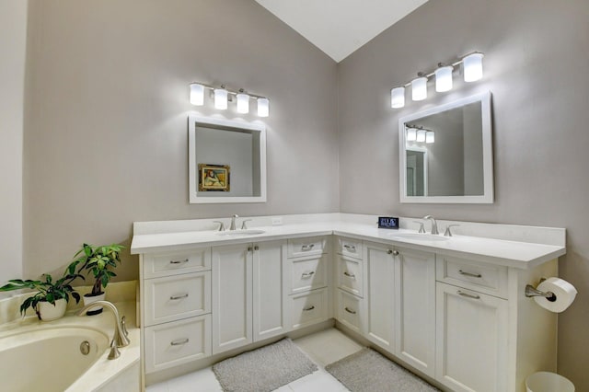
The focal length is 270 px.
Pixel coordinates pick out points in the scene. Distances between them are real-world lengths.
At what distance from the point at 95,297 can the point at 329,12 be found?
9.57ft

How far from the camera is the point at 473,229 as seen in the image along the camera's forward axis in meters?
1.85

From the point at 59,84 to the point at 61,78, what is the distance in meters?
0.04

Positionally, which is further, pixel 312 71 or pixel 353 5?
pixel 312 71

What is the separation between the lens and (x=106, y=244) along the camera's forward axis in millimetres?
1938

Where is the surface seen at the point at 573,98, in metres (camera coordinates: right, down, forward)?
(1.50, -0.52, 1.45)

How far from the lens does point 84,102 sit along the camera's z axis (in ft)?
6.16

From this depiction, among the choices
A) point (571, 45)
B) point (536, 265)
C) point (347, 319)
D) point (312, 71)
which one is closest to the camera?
point (536, 265)

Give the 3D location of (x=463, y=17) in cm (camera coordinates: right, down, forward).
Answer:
(120, -127, 192)

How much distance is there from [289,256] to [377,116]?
1561 millimetres

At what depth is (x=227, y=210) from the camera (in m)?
2.39

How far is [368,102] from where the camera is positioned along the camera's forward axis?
267 centimetres

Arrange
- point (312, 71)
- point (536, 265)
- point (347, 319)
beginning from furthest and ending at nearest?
point (312, 71) → point (347, 319) → point (536, 265)

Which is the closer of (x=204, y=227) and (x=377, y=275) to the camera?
(x=377, y=275)

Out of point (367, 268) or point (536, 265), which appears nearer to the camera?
point (536, 265)

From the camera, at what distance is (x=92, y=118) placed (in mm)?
1898

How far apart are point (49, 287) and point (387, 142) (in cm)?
274

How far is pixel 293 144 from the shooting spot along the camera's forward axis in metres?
2.74

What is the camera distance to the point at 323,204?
2926mm

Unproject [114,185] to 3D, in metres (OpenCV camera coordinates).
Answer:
(-1.31, -0.08, 1.96)

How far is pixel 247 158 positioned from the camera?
2.46 meters

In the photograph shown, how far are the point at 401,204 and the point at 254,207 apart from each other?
51.9 inches

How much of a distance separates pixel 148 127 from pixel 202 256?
110cm
